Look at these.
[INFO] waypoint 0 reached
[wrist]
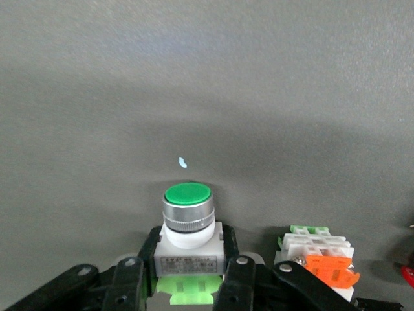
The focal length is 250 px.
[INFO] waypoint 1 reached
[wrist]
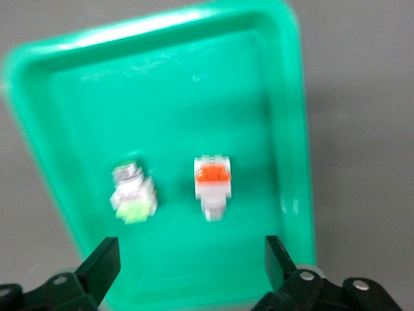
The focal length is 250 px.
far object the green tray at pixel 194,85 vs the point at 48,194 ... The point at 48,194.
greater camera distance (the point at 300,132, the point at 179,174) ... The point at 179,174.
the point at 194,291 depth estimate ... 329mm.
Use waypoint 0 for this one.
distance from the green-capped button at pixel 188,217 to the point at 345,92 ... 104mm.
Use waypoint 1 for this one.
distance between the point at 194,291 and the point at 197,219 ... 103mm.
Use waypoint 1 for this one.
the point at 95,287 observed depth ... 120mm.
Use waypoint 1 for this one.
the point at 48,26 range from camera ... 232mm.
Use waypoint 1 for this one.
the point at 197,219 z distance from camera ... 307mm.
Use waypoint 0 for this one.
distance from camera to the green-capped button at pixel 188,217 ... 124mm.
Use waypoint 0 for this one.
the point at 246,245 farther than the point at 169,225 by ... 32mm.
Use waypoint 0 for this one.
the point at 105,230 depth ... 159mm.
